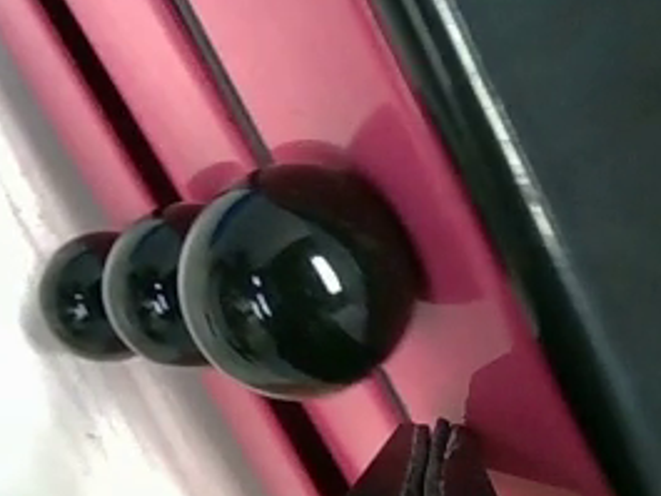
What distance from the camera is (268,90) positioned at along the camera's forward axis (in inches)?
5.52

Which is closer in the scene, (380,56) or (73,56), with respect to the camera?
(380,56)

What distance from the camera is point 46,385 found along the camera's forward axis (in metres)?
0.263

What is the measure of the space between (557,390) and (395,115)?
0.037m

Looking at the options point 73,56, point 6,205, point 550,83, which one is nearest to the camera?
point 550,83

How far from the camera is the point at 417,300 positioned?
0.132 metres

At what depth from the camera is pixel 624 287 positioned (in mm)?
109

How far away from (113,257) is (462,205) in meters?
0.087

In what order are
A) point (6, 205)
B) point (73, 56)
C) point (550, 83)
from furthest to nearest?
point (6, 205) > point (73, 56) > point (550, 83)

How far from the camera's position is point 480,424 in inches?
5.31

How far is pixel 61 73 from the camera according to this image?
0.716 ft

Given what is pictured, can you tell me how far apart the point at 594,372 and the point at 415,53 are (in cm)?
4.1

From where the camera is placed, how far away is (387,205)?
0.125 m

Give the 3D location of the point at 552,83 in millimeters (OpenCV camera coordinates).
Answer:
(24, -18, 106)

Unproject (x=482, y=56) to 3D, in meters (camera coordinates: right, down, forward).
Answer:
(0.016, -0.020, 0.104)

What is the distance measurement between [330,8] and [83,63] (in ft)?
0.368

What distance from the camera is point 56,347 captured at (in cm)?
26.4

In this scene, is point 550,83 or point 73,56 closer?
point 550,83

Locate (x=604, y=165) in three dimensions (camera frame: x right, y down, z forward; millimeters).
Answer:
(31, -9, 108)

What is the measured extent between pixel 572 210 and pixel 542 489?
4.2 centimetres

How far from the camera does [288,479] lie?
0.234 metres
